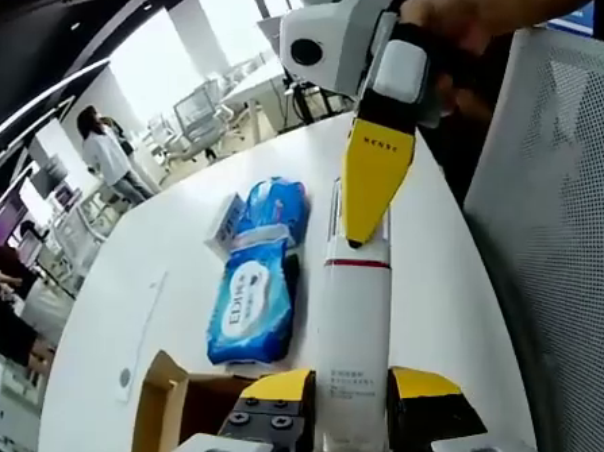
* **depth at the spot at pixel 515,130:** 23 cm
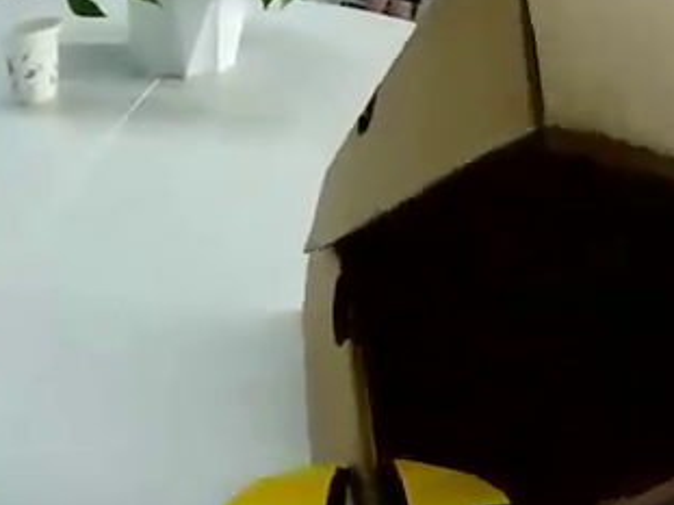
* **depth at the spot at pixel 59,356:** 21 cm
